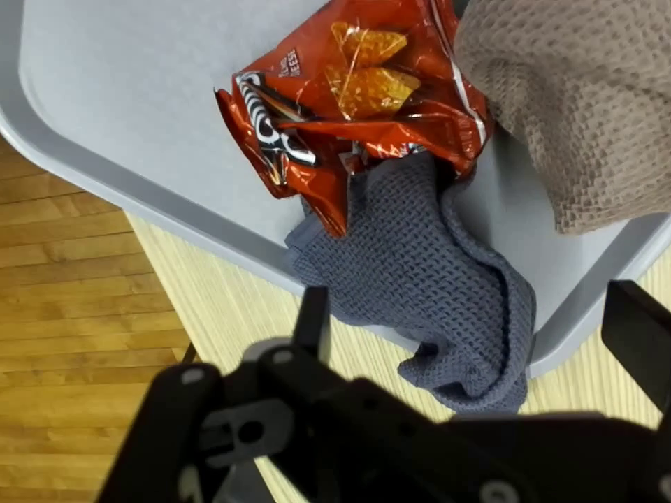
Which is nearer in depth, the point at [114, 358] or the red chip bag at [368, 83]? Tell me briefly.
Going with the red chip bag at [368, 83].

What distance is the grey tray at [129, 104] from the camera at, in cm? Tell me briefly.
32.9 cm.

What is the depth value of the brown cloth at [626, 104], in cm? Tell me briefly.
Looks like 17.5 cm.

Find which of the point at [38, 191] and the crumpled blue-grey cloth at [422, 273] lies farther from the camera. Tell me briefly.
Farther: the point at [38, 191]

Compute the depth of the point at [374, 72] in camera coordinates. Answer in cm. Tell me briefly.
23.7 cm or so.

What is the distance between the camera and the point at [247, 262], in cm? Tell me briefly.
Roughly 34.2 cm from the viewpoint.

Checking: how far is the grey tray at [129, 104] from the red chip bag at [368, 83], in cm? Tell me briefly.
approx 17.1 cm

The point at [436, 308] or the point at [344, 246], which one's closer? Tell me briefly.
I'd say the point at [436, 308].

